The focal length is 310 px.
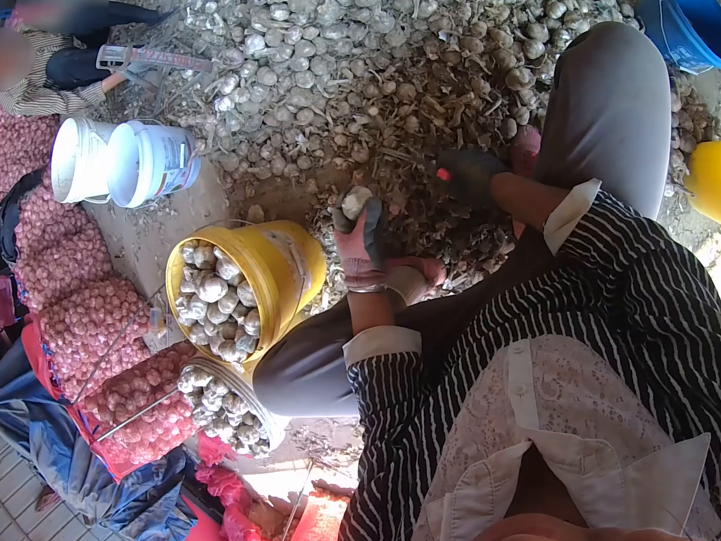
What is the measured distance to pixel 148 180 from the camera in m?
0.678

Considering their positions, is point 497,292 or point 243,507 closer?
point 497,292

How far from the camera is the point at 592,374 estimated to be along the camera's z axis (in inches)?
7.17

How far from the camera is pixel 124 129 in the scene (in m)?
0.610

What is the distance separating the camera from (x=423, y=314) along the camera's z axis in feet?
1.573

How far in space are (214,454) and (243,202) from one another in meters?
1.468

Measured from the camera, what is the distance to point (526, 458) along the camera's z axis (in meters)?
0.164

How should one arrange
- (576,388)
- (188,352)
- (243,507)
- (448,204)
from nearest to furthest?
1. (576,388)
2. (448,204)
3. (188,352)
4. (243,507)

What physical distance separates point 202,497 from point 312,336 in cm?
297.8

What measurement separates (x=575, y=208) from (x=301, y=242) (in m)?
0.606

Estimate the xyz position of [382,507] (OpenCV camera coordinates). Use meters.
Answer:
(0.021, 0.226, 0.227)

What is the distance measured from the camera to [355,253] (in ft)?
1.430

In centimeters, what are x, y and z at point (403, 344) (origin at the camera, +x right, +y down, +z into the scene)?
(6.1, 10.5, 42.5)

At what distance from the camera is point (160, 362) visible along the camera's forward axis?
81.6 cm

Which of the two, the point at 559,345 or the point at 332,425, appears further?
the point at 332,425

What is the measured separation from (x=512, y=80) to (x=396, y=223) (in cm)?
41.5

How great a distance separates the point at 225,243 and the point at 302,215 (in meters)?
0.339

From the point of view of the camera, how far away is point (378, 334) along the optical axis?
422mm

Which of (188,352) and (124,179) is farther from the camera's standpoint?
(188,352)

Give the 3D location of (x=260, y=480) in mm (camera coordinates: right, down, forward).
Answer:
(-615, 1279, 1476)

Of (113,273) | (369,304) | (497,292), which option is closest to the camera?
(497,292)

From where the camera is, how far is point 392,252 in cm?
73.2

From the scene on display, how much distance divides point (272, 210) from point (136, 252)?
0.830 metres
